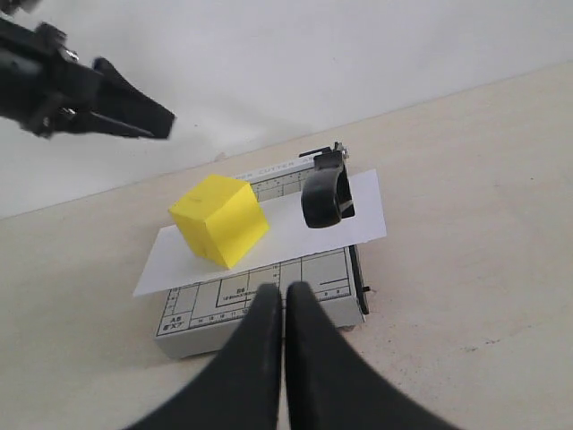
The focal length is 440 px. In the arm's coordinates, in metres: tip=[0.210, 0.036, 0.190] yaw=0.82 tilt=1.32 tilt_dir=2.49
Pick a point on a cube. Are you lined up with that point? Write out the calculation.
Cube: pixel (219, 219)
Where the gripper would land if lowered straight down: below the image
Gap right in the image ≈ -0.104 m
Gap up in the image ≈ 0.229 m
Image right, in the arm's axes = (cos(yaw), sin(yaw)) = (cos(0.82), sin(0.82)) = (0.682, 0.731)
Image up, in the arm's axes = (-sin(yaw), cos(yaw)) = (-0.731, 0.682)
Move = gap right × image right + gap up × image up = -0.104 × (0.682, 0.731) + 0.229 × (-0.731, 0.682) = (-0.238, 0.080) m
New position = tip + move = (0.210, 0.036) + (-0.238, 0.080) = (-0.028, 0.116) m
Length of the move = √((-0.238)² + 0.080²) = 0.251 m
Lined up (within 0.02 m)? 0.251 ≥ 0.02, so no
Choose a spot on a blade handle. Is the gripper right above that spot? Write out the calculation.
Blade handle: pixel (324, 196)
Where the gripper would land if lowered straight down: below the image
Gap right in the image ≈ 0.009 m
Gap up in the image ≈ 0.099 m
Image right, in the arm's axes = (cos(yaw), sin(yaw)) = (cos(0.82), sin(0.82)) = (0.682, 0.731)
Image up, in the arm's axes = (-sin(yaw), cos(yaw)) = (-0.731, 0.682)
Move = gap right × image right + gap up × image up = 0.009 × (0.682, 0.731) + 0.099 × (-0.731, 0.682) = (-0.066, 0.074) m
New position = tip + move = (0.210, 0.036) + (-0.066, 0.074) = (0.144, 0.110) m
Length of the move = √((-0.066)² + 0.074²) = 0.099 m
Lined up (within 0.02 m)? 0.099 ≥ 0.02, so no
